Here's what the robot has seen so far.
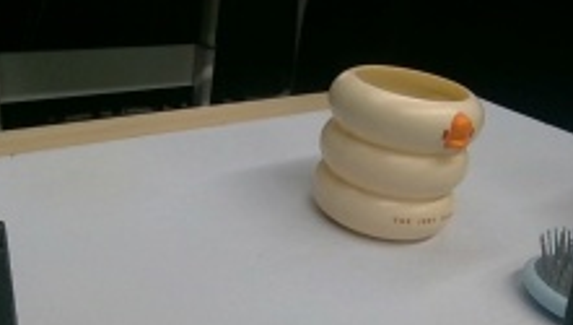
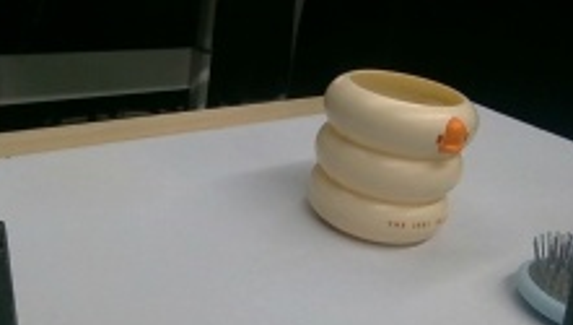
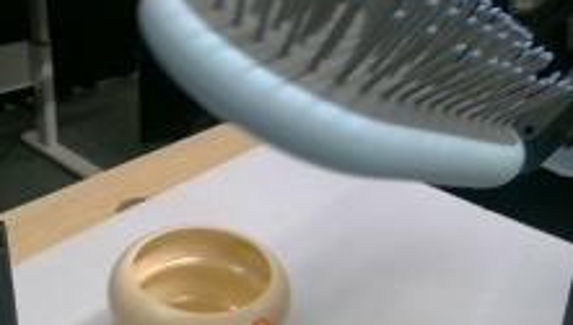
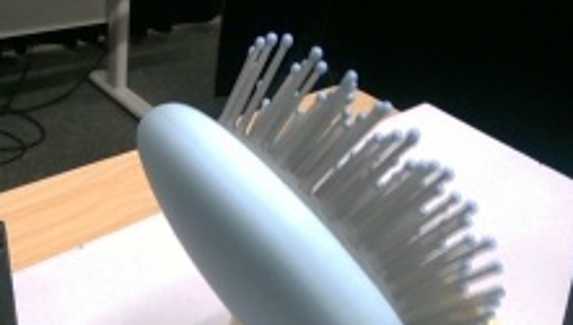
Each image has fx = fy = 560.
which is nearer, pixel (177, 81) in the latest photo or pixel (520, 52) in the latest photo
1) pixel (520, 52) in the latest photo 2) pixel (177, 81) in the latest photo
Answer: 1
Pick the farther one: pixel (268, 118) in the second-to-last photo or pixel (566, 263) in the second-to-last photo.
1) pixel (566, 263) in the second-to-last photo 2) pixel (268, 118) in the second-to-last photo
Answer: 1
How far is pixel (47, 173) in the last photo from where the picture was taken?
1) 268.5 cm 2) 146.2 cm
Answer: 2
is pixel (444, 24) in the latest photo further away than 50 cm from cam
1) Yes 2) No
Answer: 1
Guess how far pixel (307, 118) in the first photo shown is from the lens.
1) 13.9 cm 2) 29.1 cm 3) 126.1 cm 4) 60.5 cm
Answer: 4
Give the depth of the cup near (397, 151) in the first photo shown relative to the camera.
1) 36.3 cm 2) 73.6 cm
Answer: 1
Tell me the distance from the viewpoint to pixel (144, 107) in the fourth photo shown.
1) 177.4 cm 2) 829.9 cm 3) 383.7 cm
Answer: 1
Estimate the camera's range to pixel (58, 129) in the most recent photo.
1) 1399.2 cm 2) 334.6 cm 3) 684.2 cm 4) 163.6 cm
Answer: 4
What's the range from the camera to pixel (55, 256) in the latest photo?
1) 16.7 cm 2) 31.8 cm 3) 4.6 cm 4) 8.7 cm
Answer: 2
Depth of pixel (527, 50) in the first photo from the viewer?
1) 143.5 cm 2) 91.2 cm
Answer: 1
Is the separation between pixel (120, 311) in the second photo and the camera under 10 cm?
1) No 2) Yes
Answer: 1
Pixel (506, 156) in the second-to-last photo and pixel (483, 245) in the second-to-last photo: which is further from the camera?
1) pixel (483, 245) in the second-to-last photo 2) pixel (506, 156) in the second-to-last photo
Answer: 1
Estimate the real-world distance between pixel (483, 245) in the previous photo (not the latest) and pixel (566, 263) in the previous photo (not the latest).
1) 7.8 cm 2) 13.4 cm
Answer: 1
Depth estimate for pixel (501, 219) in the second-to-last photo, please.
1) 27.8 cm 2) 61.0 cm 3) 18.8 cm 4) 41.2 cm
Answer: 2
